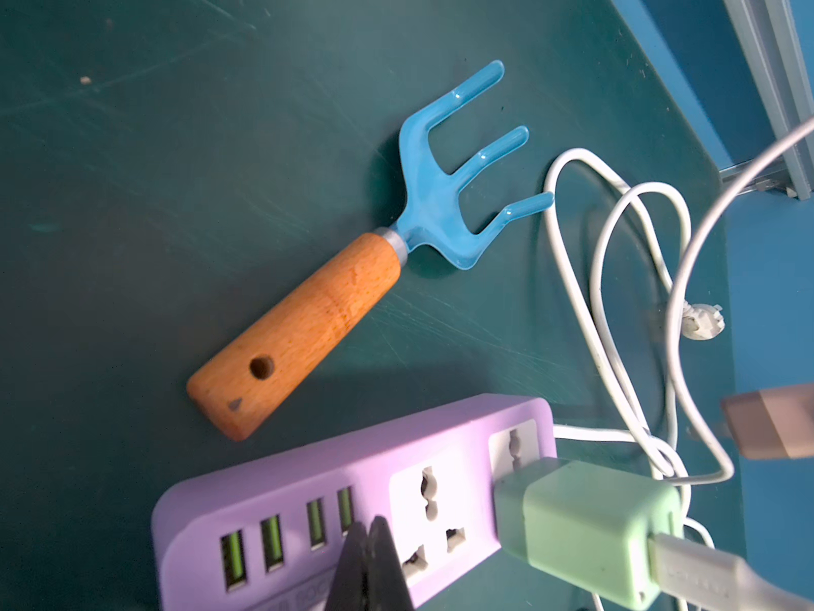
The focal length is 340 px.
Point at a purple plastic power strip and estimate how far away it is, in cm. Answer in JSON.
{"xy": [219, 503], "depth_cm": 8.3}
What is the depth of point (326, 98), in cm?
13.4
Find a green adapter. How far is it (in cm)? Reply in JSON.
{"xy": [578, 514], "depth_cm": 10.4}
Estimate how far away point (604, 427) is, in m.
0.245
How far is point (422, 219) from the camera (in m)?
0.142
